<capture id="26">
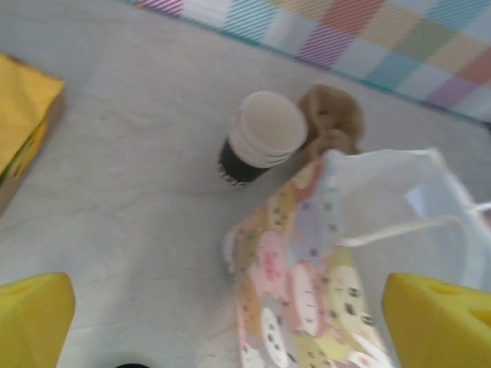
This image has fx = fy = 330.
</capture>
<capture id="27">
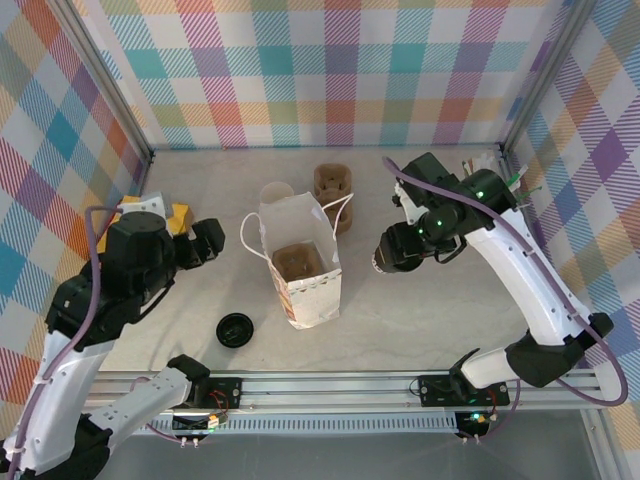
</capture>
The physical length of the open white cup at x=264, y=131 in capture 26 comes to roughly 141 mm.
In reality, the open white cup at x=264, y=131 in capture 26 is 84 mm wide.
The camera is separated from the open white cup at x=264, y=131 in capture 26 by 396 mm.
